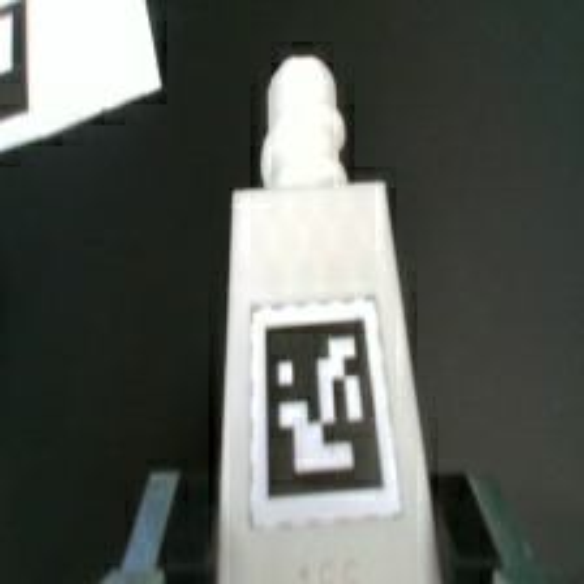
1. What's the camera depth reading for the white stool leg @ (314, 248)? Measure in cm. Answer in a sentence.
The white stool leg @ (314, 248) appears at a camera distance of 8.2 cm.
2. Can you estimate how far the white stool leg @ (314, 248) is from the marker board @ (92, 66)? Measure in cm. Answer in a sentence.
The real-world distance between the marker board @ (92, 66) and the white stool leg @ (314, 248) is approximately 14.0 cm.
3. what depth is the marker board @ (92, 66) at
Measure in cm. Answer in a sentence.
In camera coordinates, the marker board @ (92, 66) has a depth of 17.7 cm.
4. Depth of the spot at (259, 368) from the viewer? Measure in cm. Answer in a sentence.
The image puts the spot at (259, 368) at a depth of 7.3 cm.
5. Not the pixel distance, the real one: how far is the spot at (235, 439) from the spot at (160, 178)? Measure in cm. Answer in a sentence.
The direct distance between the spot at (235, 439) and the spot at (160, 178) works out to 10.1 cm.
6. I'm trying to figure out how much farther back the spot at (160, 178) is than the spot at (63, 556). Any idea? Measure in cm. Answer in a sentence.
The front-to-back separation from the spot at (63, 556) back to the spot at (160, 178) is 4.7 cm.
7. I want to know how far the spot at (303, 308) is from the camera. Measure in cm. Answer in a sentence.
The scene depth at the spot at (303, 308) is 7.7 cm.
8. I need to know if the spot at (235, 439) is closer than 20 cm to the camera.
Yes
